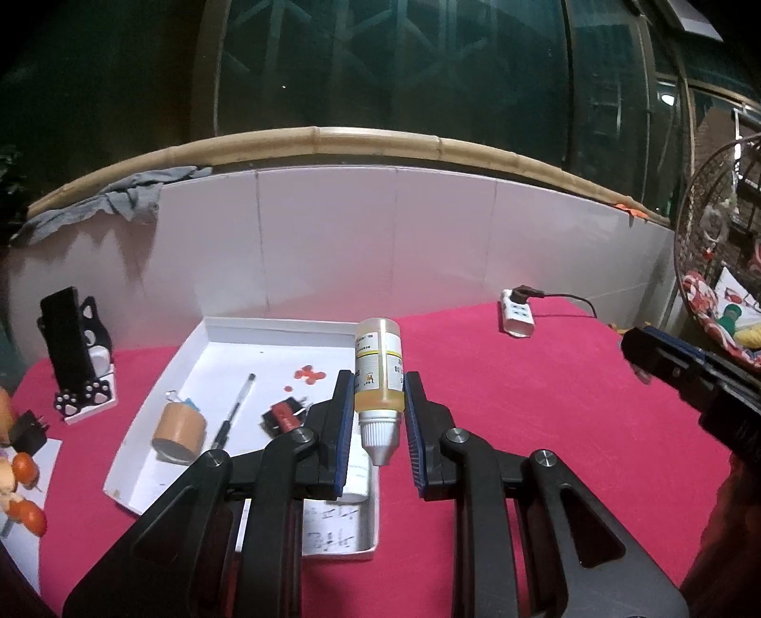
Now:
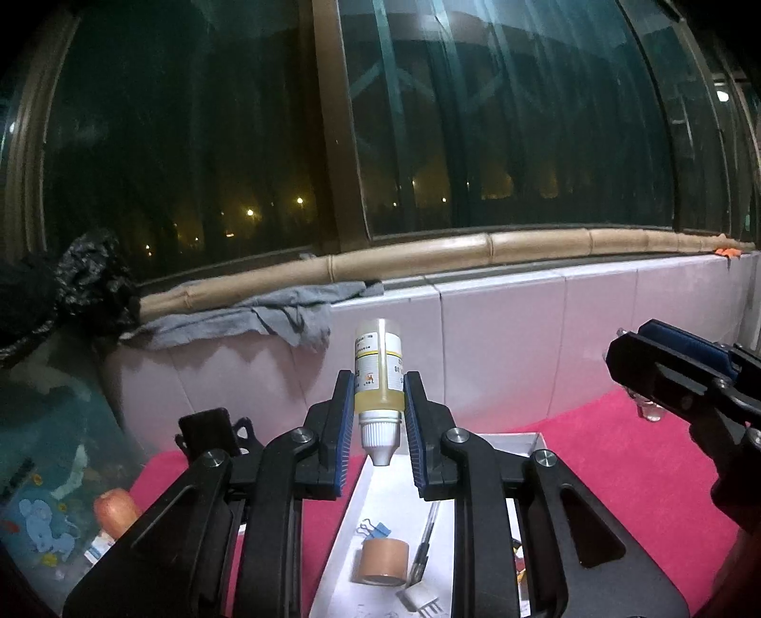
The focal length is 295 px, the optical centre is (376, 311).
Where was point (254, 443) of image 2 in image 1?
[97, 324]
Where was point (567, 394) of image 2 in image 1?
[408, 296]
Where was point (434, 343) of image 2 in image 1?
[250, 220]
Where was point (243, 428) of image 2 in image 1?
[88, 307]
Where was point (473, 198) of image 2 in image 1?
[331, 111]
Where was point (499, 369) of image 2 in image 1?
[320, 253]
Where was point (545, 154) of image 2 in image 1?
[419, 80]
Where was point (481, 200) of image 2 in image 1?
[338, 113]
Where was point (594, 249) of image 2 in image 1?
[444, 155]
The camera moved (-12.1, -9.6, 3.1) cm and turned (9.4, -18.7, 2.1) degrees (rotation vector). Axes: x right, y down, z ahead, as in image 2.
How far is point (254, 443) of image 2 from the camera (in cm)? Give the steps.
Same point in image 1: (97, 324)
Lens distortion: too large to triangulate
Estimated depth ~ 35.2 cm
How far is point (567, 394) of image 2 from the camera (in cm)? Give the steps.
Same point in image 1: (408, 296)
Lens distortion: too large to triangulate
Estimated depth ~ 41.7 cm
